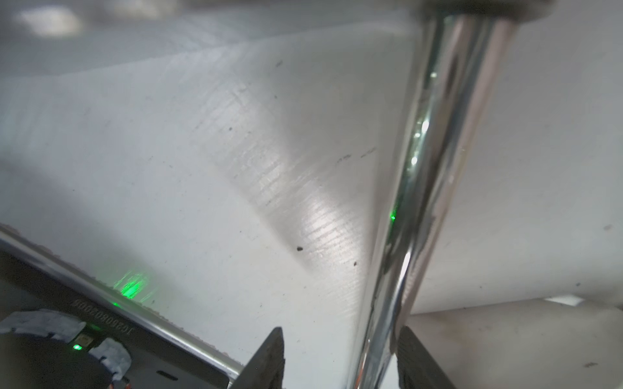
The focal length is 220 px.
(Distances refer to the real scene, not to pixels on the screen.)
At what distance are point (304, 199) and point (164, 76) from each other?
2.49 inches

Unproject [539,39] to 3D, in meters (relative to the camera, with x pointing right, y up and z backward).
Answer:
(0.069, 0.051, -0.070)

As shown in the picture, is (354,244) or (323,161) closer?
(323,161)

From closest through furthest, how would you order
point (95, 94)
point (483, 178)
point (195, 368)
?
point (95, 94) < point (483, 178) < point (195, 368)

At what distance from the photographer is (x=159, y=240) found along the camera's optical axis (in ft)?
0.352

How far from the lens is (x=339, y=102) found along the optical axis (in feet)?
0.253

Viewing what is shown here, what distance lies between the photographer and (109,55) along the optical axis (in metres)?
0.069

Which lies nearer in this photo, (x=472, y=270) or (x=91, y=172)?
(x=91, y=172)

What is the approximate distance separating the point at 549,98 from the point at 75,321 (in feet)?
0.810

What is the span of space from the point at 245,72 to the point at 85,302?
0.159 metres

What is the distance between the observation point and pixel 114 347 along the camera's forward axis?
0.131 metres

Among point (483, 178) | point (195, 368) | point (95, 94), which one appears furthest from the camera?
point (195, 368)

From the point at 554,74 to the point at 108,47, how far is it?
0.482ft

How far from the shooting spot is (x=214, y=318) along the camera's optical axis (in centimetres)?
14.0

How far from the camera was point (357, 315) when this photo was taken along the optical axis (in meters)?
0.142

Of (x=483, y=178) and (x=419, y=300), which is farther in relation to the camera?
(x=419, y=300)

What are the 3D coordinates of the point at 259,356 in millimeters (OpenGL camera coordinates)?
(-22, -48, -73)

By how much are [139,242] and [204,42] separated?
95 millimetres

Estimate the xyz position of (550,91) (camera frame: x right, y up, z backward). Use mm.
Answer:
(81, 38, -78)

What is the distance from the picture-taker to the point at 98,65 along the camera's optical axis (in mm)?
70

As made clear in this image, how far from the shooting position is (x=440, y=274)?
124mm

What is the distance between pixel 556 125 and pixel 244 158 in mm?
122

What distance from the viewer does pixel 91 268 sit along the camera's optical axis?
11.7 cm
